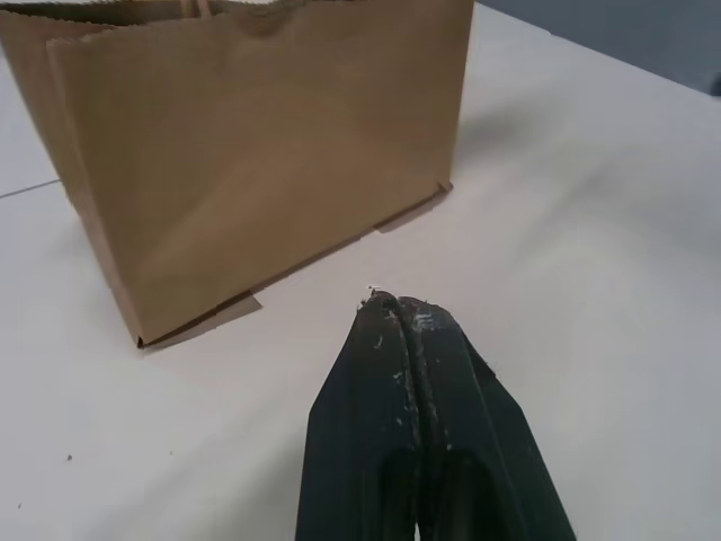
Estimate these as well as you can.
(1) which of the surface at column 475, row 196 and the surface at column 433, row 249 does the camera see from farther away
Solution: The surface at column 475, row 196.
(2) Is the surface at column 195, row 429 nearer to the camera than the surface at column 334, row 191, or the other way round?
Solution: The surface at column 195, row 429.
(3) Looking at this photo, what's the depth of the surface at column 128, row 130?
Solution: Roughly 0.146 metres.
(4) Does the surface at column 567, row 251 sit beyond the 0.1 metres mark from the camera? (Y/N)
Solution: Y.
(5) Give me the range from the camera to the surface at column 453, row 97.
Solution: Roughly 0.252 metres.
(6) Q: distance between the surface at column 195, row 429 and the surface at column 334, row 191?
Solution: Roughly 0.127 metres.
